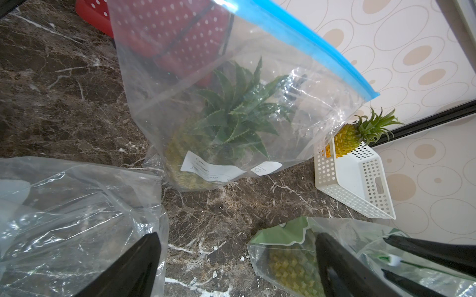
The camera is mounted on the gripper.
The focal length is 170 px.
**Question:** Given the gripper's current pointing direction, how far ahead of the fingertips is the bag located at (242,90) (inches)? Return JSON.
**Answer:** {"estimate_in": 2.5}

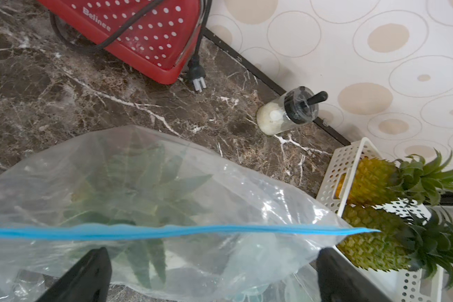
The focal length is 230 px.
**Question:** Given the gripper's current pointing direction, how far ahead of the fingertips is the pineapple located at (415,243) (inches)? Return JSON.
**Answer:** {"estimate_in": 7.5}

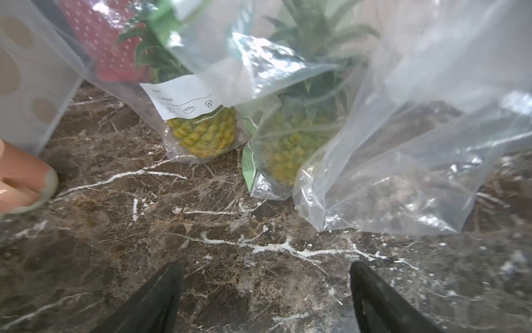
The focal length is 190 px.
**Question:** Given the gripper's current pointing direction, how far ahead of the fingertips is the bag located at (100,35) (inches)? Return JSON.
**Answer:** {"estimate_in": 5.5}

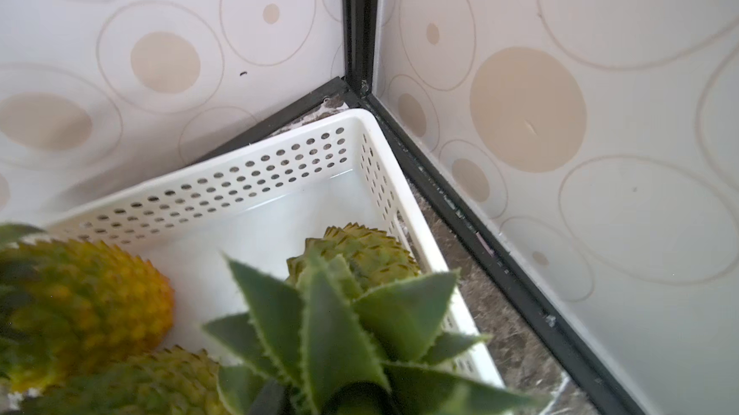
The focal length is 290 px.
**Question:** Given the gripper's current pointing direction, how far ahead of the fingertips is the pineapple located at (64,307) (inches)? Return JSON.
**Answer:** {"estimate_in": 2.8}

